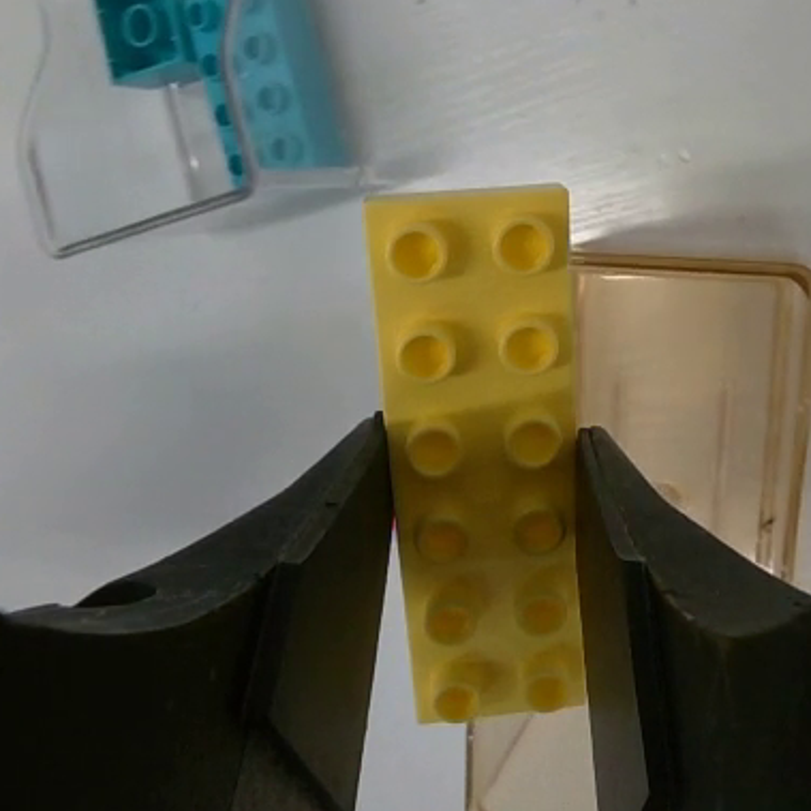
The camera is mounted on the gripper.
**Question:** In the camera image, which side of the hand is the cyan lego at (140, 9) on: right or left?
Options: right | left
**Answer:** left

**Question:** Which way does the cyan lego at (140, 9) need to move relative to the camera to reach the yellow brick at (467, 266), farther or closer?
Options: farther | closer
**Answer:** closer

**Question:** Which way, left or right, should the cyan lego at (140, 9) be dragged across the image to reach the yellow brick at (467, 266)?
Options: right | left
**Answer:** right

